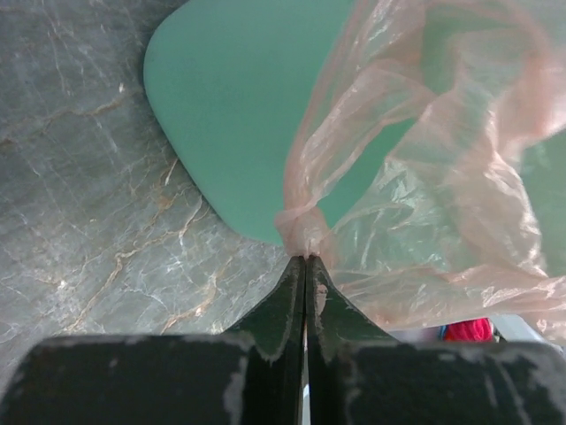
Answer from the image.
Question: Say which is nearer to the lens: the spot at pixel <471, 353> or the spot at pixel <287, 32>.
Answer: the spot at pixel <471, 353>

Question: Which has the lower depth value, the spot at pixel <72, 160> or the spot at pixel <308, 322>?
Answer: the spot at pixel <308, 322>

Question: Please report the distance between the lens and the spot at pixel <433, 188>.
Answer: about 17.8 centimetres

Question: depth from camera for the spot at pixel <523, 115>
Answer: about 16.8 centimetres

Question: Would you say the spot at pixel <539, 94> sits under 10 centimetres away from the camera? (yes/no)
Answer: no

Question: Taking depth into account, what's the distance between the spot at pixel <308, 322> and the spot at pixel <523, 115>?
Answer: about 15.1 centimetres

